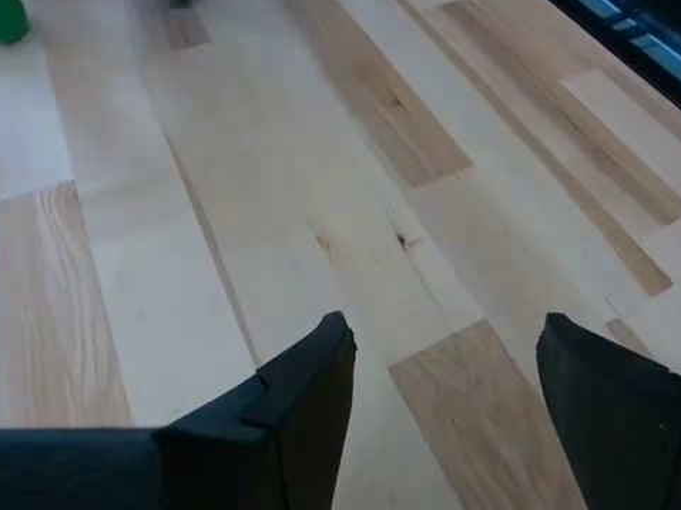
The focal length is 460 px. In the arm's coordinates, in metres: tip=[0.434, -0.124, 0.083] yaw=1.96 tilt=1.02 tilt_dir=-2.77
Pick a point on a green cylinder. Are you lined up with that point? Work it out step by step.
Green cylinder: at (3, 27)
Spot straight below the gripper: (426, 432)
Gap right in the picture ≈ -0.228 m
Gap up in the picture ≈ 0.203 m
Picture right, in the arm's axes = (cos(yaw), sin(yaw)) = (cos(1.96), sin(1.96)) = (-0.379, 0.925)
Picture up, in the arm's axes = (-sin(yaw), cos(yaw)) = (-0.925, -0.379)
Move = gap right × picture right + gap up × picture up = -0.228 × (-0.379, 0.925) + 0.203 × (-0.925, -0.379) = (-0.101, -0.288) m
Goal = tip + move = (0.434, -0.124) + (-0.101, -0.288) = (0.333, -0.412) m
Length of the move = √((-0.101)² + (-0.288)²) = 0.305 m
Lined up (within 0.02 m)? 0.305 ≥ 0.02, so no
